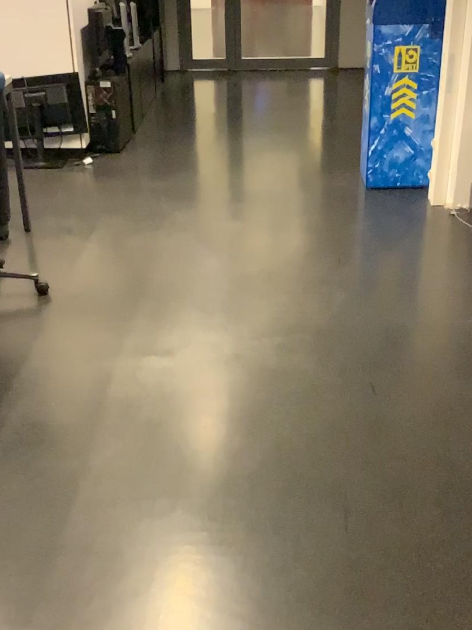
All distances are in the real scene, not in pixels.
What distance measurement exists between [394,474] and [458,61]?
268 centimetres

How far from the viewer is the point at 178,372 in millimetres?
3149

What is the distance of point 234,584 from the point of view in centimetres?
213

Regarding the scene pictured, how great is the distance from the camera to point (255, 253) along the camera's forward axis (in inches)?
165

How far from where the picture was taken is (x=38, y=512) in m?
2.41

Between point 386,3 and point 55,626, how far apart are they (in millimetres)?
3884

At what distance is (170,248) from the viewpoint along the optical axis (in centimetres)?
426

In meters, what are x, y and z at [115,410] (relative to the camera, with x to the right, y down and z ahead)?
(-0.39, 0.31, 2.91)

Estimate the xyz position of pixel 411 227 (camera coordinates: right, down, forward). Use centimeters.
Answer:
(87, -43, 449)

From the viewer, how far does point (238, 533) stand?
231cm

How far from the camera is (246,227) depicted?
4512mm

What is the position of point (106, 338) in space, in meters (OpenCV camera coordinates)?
(-0.49, 0.09, 3.41)

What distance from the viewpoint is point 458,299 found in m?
3.69

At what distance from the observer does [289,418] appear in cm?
284
